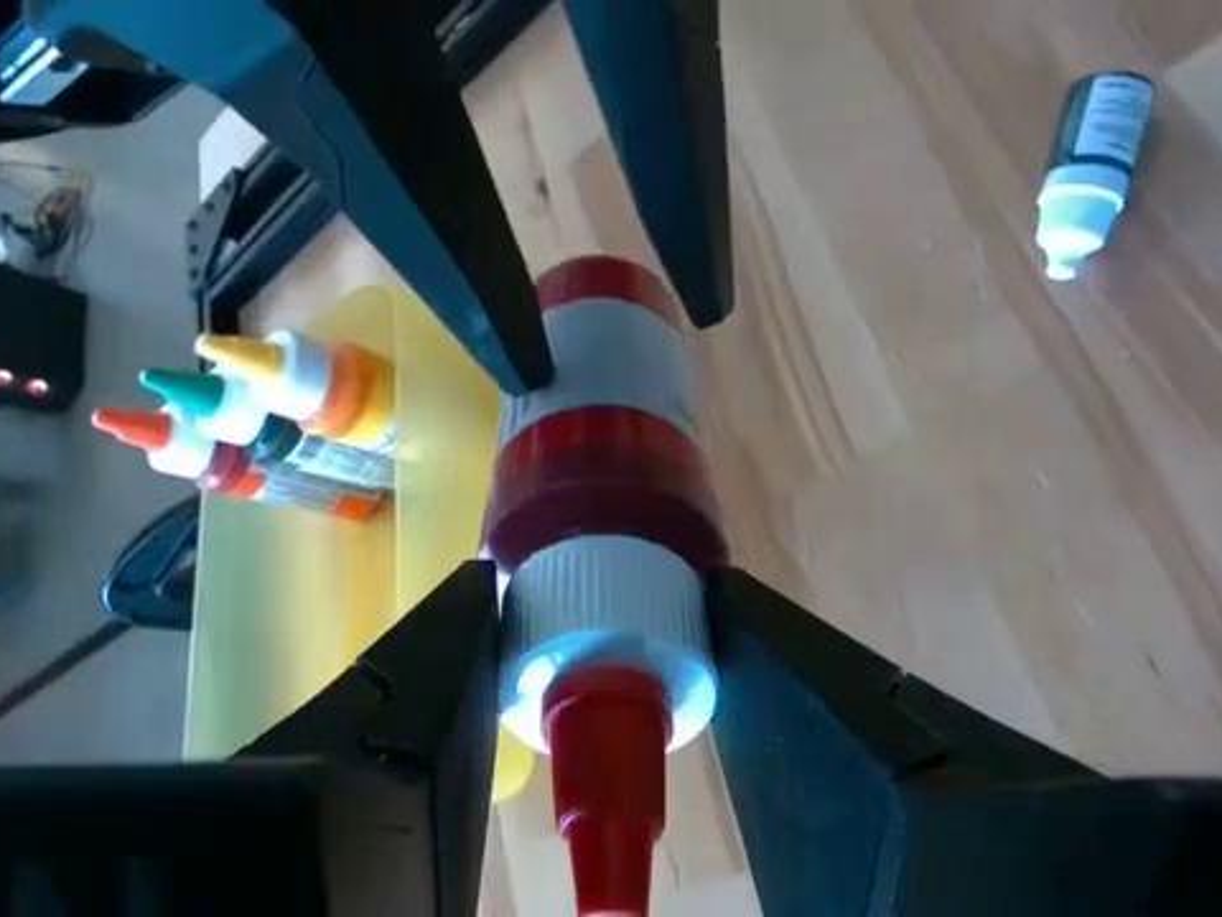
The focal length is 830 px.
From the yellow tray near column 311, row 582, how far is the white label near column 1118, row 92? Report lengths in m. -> Close to 0.330 meters.
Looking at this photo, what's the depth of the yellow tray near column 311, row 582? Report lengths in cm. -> It's 37.0 centimeters away.
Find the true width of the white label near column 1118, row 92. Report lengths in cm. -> 1.4 centimeters, roughly.
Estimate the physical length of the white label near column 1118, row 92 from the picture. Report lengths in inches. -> around 0.8 inches
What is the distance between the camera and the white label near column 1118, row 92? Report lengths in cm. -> Close to 19.5 centimeters.
